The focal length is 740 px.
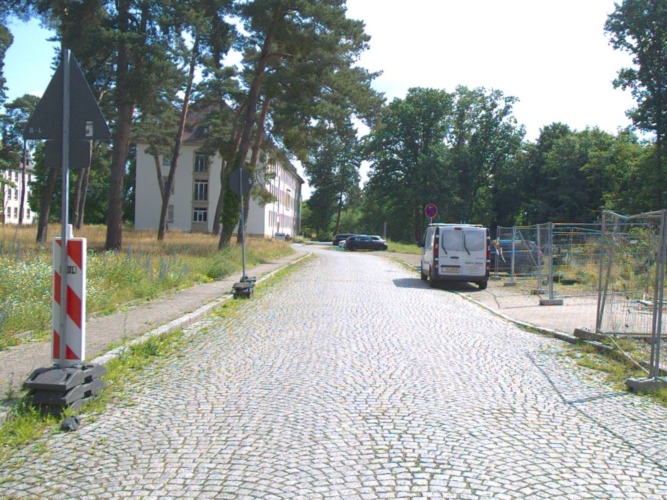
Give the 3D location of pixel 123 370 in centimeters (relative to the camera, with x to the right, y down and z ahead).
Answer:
(-234, 127, 836)

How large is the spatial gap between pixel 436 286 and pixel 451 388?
15768 mm

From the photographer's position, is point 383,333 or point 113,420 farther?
point 383,333

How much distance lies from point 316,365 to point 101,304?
5.45 m

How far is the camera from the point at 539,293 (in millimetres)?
21567

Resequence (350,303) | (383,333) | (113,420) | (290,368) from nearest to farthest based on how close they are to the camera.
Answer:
1. (113,420)
2. (290,368)
3. (383,333)
4. (350,303)

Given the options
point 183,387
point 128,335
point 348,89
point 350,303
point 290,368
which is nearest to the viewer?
point 183,387

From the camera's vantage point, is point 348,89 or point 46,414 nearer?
point 46,414

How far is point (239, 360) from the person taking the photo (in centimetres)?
895

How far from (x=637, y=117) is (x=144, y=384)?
78.1m

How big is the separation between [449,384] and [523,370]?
1.60m

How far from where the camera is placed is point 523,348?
10.8m

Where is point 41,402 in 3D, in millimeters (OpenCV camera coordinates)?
(-2428, 1213, 6305)

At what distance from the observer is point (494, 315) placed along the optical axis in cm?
1543

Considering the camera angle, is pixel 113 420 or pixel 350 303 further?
pixel 350 303

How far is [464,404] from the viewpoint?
688 cm

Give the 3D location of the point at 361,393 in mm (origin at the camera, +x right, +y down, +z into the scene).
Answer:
(279, 1330, 7184)

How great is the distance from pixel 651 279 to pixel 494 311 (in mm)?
9180

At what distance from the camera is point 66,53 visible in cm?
648

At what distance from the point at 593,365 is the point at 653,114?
74.1 meters

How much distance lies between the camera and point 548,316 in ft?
50.2

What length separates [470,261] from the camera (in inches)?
918

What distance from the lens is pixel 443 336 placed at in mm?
11593
